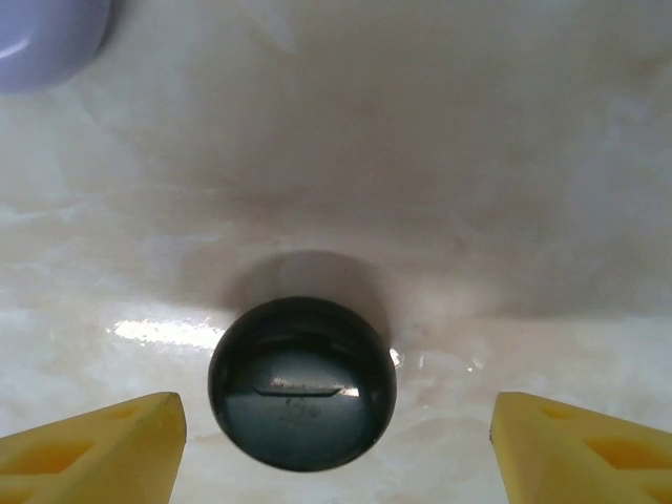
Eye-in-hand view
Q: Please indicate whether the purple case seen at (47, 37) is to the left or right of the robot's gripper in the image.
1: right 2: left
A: 2
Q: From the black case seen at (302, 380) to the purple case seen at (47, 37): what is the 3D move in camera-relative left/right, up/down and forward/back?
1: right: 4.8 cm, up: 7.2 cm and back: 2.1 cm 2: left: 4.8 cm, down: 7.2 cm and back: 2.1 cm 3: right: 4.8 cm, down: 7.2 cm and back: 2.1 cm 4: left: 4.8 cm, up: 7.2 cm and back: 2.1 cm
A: 4
